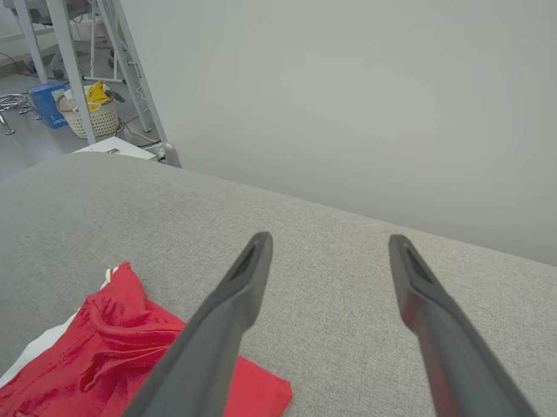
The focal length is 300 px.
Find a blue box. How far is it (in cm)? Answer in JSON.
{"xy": [44, 93], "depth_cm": 144.2}
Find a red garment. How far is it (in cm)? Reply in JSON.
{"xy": [68, 393], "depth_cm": 21.5}
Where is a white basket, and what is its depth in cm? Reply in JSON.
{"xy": [105, 121], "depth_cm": 140.5}
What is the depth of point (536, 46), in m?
0.379
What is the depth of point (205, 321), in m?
0.072
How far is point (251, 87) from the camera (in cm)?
61.2
